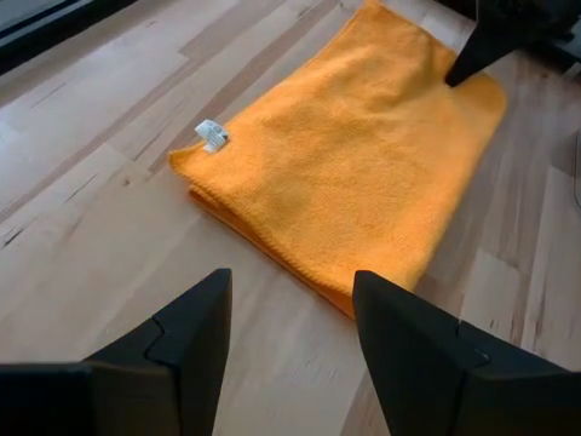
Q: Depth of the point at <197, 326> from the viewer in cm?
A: In camera coordinates, the point at <197, 326> has a depth of 7.0 cm.
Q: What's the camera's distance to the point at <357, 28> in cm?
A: From where the picture was taken, the point at <357, 28> is about 39.2 cm away.
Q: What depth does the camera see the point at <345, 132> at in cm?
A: The z-distance from the camera to the point at <345, 132> is 31.6 cm.
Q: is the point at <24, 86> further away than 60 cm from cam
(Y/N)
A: N
